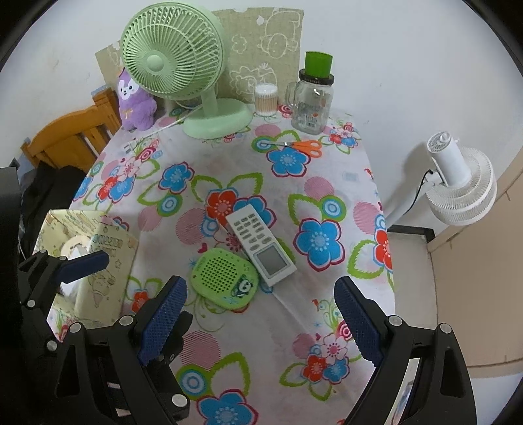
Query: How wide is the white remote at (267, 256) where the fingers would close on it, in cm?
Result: 4.4 centimetres
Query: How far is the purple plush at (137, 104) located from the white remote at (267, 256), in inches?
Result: 20.1 inches
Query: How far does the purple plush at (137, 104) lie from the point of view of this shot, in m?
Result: 0.392 metres
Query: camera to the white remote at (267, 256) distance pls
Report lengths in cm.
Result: 26.4 centimetres
